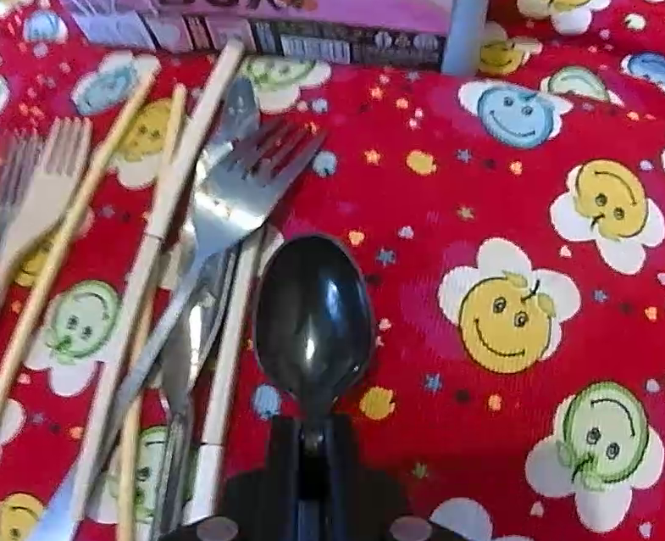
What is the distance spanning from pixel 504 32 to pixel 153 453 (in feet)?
0.71

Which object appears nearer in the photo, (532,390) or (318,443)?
(318,443)

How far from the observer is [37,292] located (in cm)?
15.5

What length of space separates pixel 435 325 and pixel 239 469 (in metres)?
0.07

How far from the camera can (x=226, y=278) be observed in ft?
0.48

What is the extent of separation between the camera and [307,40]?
181 mm

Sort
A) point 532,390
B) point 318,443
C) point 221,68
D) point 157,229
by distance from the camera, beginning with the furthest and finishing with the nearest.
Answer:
1. point 221,68
2. point 157,229
3. point 532,390
4. point 318,443

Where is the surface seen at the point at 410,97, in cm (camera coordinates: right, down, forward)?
(2.7, -6.0, 17.2)

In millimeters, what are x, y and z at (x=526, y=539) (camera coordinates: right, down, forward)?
(50, 67, 113)

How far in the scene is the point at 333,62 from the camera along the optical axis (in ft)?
0.62

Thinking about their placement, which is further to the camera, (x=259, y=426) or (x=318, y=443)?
(x=259, y=426)

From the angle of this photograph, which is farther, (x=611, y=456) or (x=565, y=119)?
(x=565, y=119)

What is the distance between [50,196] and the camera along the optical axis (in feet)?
0.57

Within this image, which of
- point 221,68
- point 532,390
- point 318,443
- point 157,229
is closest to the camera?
point 318,443

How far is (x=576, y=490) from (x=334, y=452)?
0.07m

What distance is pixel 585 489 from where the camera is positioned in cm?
11.5

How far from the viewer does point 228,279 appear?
145mm

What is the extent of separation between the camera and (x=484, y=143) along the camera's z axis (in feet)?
0.53

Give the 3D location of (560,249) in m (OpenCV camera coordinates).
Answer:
(0.067, -0.007, 0.143)

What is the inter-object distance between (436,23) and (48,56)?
186 millimetres

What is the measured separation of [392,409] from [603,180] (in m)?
0.10

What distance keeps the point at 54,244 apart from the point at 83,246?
0.035 ft

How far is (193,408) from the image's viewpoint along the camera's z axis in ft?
0.45
